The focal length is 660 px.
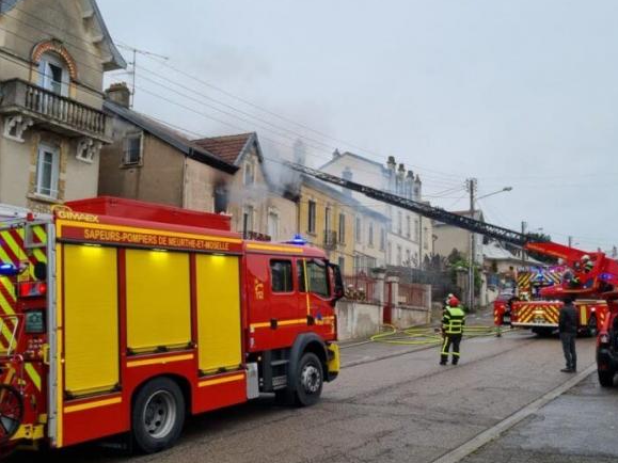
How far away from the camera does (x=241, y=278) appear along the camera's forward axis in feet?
28.6

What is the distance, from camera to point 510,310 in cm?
2403

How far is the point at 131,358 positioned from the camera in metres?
6.86

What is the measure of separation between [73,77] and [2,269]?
15835 mm

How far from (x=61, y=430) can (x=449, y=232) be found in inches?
2521

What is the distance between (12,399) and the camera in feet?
19.3

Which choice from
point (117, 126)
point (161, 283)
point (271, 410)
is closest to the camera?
point (161, 283)

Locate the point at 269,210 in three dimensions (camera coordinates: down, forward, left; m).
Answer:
(-0.95, 30.23, 1.81)

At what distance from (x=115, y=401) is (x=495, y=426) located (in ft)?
15.5

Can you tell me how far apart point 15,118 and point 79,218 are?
44.3 feet

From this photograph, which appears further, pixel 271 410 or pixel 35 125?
pixel 35 125

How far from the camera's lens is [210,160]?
1012 inches

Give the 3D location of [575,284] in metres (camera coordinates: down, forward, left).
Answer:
(1.72, 21.50, -8.67)

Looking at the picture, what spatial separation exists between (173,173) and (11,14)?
7.82 meters

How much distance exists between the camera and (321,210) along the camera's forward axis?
3789cm

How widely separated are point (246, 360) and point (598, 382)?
274 inches

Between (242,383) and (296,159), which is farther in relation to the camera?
(296,159)

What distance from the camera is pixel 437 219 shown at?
37275mm

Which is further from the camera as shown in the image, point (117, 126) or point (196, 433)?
point (117, 126)

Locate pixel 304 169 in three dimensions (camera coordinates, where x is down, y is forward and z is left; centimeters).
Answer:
(-294, 3109, 20)

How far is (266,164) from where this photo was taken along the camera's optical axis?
2936 cm

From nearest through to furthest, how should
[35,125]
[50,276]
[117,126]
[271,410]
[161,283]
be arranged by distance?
[50,276] < [161,283] < [271,410] < [35,125] < [117,126]

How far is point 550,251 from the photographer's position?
2333 centimetres
